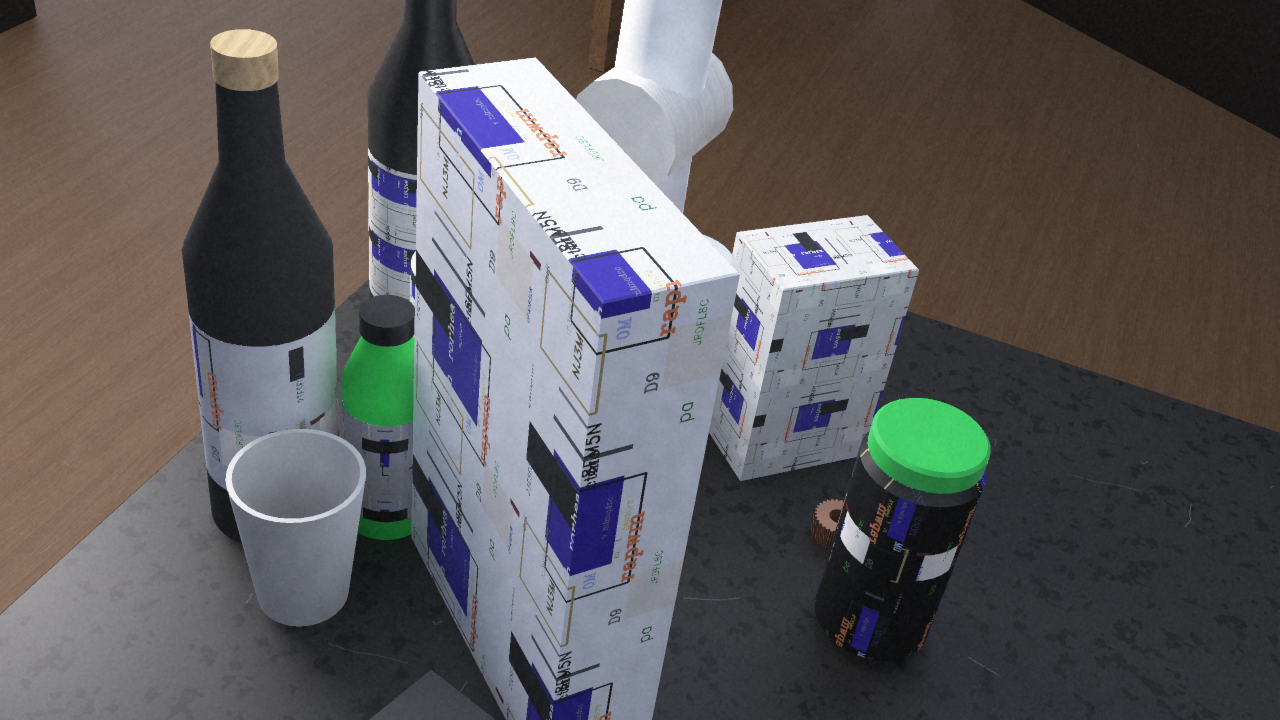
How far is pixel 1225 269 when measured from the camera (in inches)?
94.09

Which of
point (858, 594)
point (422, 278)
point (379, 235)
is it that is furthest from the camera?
point (379, 235)

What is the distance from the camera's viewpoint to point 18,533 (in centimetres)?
158.3

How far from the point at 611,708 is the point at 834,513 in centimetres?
24.1

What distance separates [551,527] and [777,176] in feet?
6.391

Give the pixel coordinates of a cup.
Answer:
[298,549]

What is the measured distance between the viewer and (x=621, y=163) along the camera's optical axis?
567 mm

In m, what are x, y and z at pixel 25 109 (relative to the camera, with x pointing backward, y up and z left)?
(-2.340, 0.440, 1.078)

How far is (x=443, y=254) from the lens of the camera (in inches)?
25.00

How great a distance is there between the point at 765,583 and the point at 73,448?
1203 millimetres

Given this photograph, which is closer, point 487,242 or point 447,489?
point 487,242

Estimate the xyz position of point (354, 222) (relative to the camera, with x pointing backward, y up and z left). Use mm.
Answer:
(-2183, 225, 467)

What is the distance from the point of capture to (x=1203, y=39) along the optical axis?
9.594 feet

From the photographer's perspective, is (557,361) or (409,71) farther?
(409,71)

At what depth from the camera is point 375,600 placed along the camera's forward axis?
2.491 feet

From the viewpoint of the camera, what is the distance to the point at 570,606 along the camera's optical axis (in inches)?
23.23

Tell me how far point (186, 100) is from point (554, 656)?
207.0 cm

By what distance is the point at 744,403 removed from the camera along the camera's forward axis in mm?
849

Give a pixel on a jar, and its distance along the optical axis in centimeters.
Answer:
(901, 527), 69.7 centimeters
